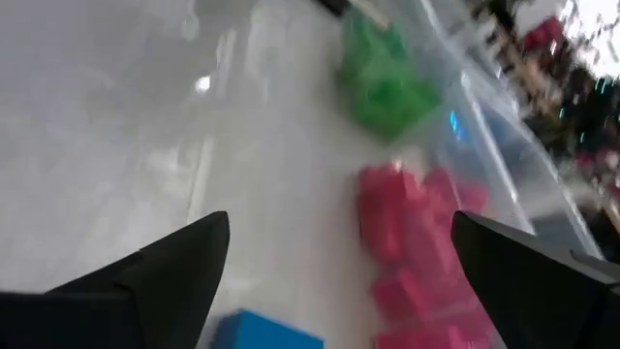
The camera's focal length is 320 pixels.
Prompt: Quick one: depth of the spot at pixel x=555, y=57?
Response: The depth is 326.3 centimeters.

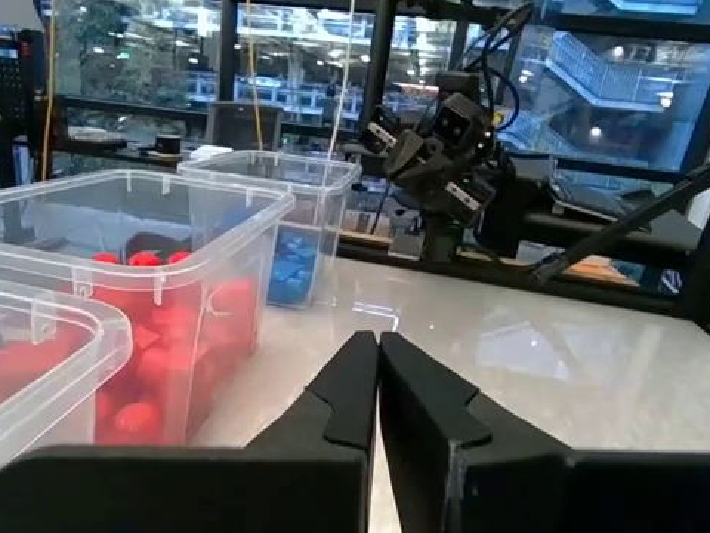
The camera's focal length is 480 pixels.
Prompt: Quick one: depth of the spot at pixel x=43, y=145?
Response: The depth is 206.7 centimeters.

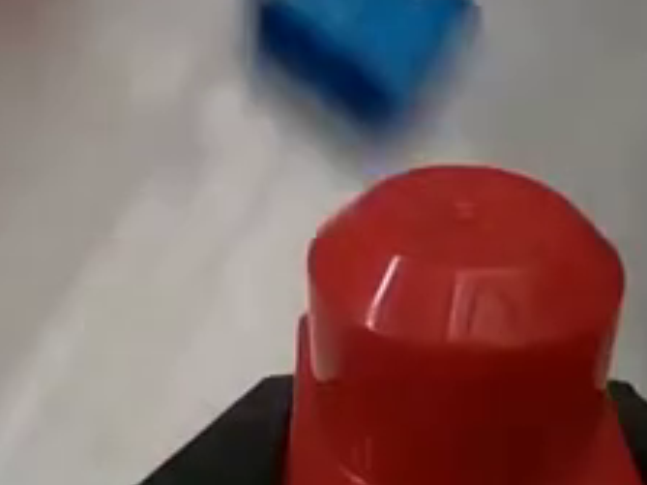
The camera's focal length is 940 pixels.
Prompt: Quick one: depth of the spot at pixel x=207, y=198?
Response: The depth is 29.4 centimeters.

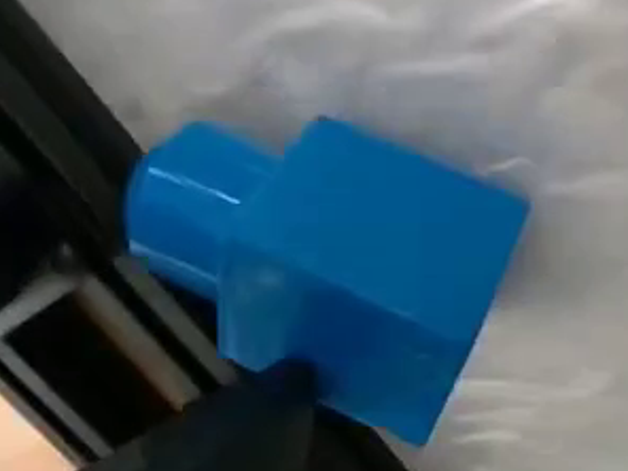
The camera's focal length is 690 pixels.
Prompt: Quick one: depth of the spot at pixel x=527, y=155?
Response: The depth is 10.5 centimeters.

